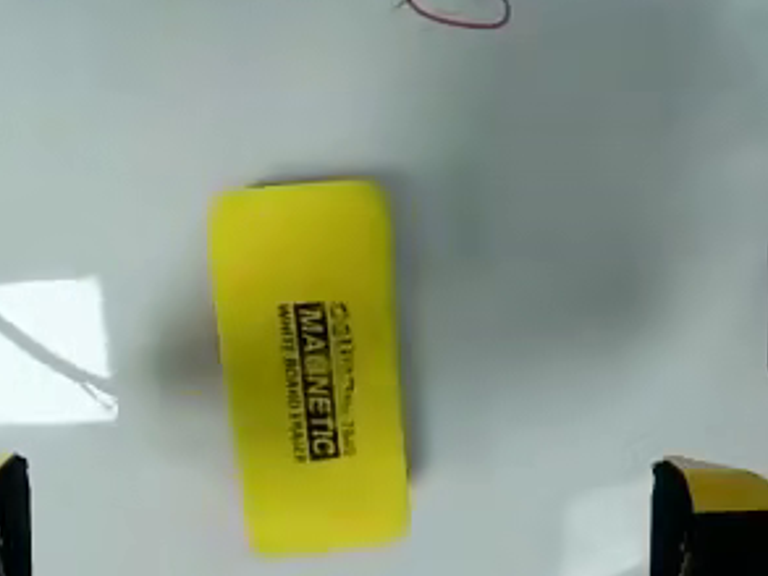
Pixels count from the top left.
the yellow eraser @ column 302, row 255 z-depth ... 0.145 meters.
the yellow eraser @ column 302, row 255 grip opening ... 0.047 meters.
